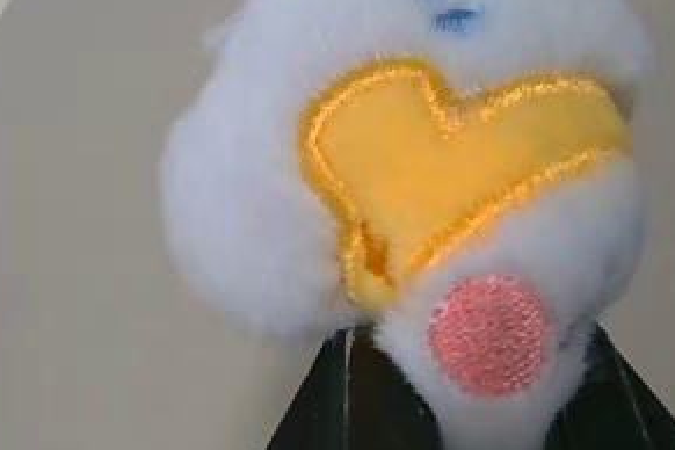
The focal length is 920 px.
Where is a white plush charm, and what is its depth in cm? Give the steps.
Location: (397, 156)
Endpoints: (163, 176), (593, 322)
Size in pixels = sqrt((593 - 163)^2 + (322 - 176)^2) = 454 px
Actual size: about 4.0 cm
Depth = focal length * actual size / size in pixels = 920 * 4.0 / 454 = 8.1 cm
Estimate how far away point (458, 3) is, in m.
0.082
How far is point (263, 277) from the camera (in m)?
0.081
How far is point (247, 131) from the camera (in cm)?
8.3
